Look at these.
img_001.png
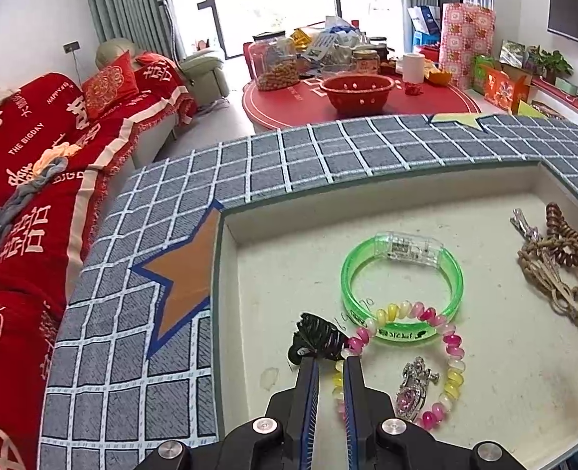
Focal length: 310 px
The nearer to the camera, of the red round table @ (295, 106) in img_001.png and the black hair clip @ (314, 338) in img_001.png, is the black hair clip.
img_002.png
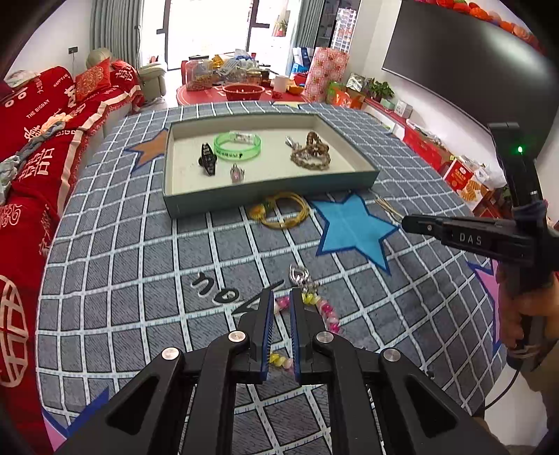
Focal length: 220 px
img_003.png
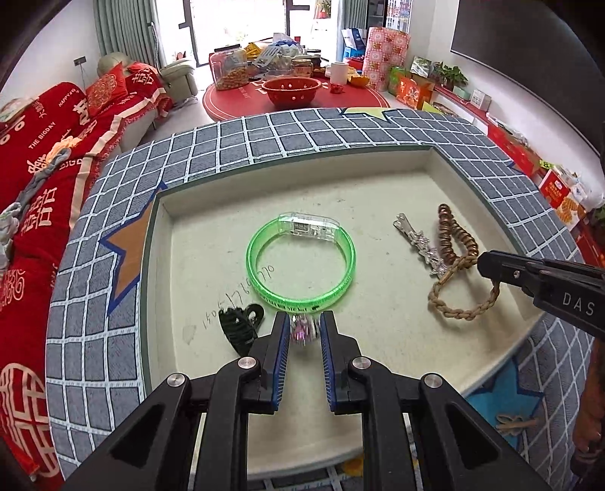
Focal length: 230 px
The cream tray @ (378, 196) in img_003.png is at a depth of 21cm.
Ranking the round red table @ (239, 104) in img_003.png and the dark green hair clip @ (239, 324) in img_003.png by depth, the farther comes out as the round red table.
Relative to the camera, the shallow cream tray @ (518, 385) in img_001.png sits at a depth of 12cm.
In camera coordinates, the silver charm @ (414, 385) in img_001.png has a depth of 13cm.
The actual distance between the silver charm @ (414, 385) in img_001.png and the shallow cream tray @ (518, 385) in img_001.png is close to 6cm.
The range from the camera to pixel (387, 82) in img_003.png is 184cm.
